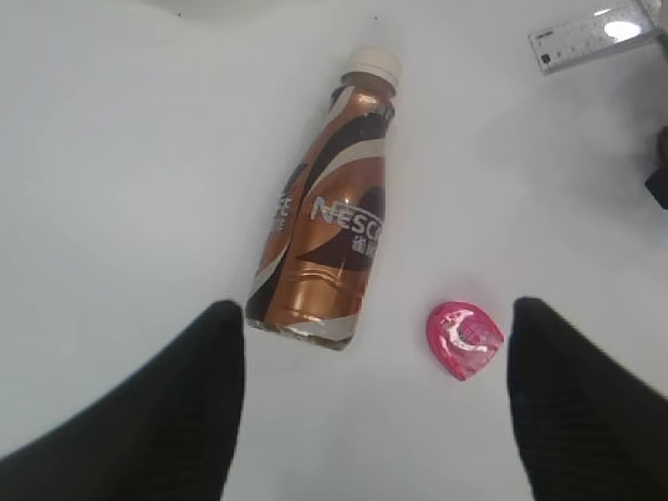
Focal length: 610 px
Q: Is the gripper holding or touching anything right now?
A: No, the gripper doesn't appear to be holding or touching anything.
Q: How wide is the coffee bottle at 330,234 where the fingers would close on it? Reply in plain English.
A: The breadth of the coffee bottle at 330,234 is about 0.05m.
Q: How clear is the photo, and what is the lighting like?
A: The lighting is soft and fairly even, and the image is a bit grainy, with the dark fingers in the foreground out of focus.
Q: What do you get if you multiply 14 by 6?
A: 14 multiplied by 6 is 84.
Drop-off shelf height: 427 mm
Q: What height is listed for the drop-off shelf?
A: The drop-off shelf height is listed as 427 mm.
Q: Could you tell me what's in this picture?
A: A brown Nescafé bottle with a white cap and a small shiny pink item lie on a white surface, with dark gripper fingers at the bottom corners and part of a metallic object at the upper right.
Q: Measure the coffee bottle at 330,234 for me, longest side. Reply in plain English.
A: The physical length of the coffee bottle at 330,234 comes to roughly 0.16m.
